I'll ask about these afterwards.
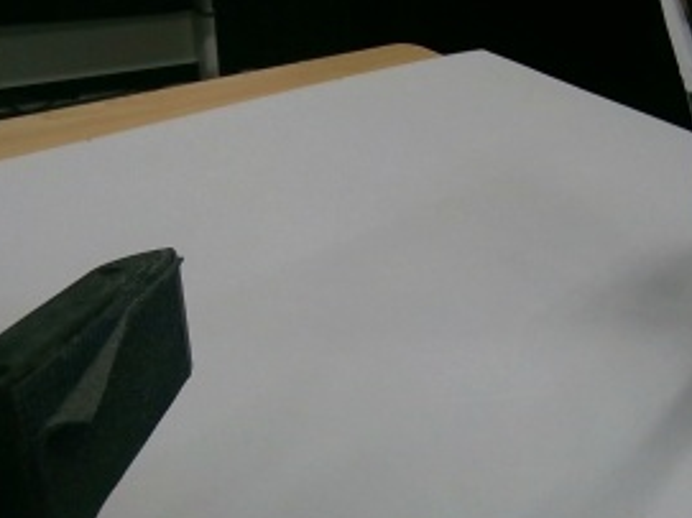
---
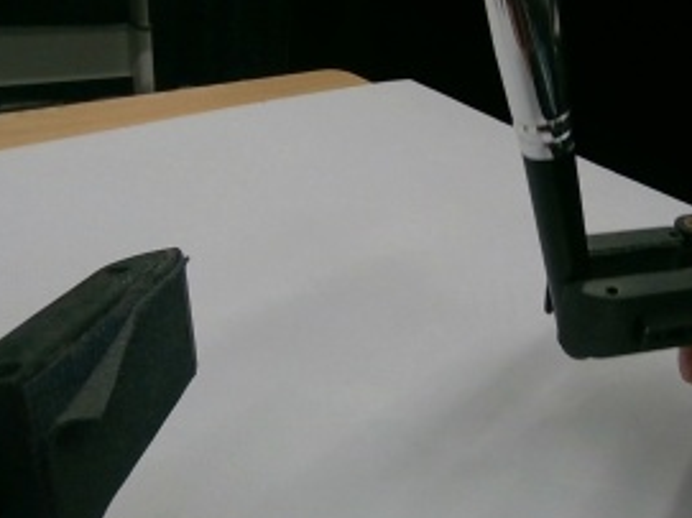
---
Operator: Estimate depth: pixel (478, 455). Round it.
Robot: 8 inches
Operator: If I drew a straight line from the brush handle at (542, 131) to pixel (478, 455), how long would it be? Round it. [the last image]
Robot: 6 inches
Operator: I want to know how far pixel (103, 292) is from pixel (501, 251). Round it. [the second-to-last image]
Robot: 10 inches
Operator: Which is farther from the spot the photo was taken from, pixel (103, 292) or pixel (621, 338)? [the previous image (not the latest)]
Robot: Pixel (621, 338)
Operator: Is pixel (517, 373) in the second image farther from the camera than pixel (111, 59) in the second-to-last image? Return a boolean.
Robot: False
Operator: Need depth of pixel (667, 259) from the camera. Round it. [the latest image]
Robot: 6 inches
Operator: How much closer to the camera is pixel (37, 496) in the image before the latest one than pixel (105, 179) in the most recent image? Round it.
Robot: 11 inches
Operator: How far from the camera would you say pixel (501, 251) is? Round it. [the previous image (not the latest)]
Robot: 11 inches
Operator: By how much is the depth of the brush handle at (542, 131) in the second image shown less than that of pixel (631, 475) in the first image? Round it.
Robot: 3 inches
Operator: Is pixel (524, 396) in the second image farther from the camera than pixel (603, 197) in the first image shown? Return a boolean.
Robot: False
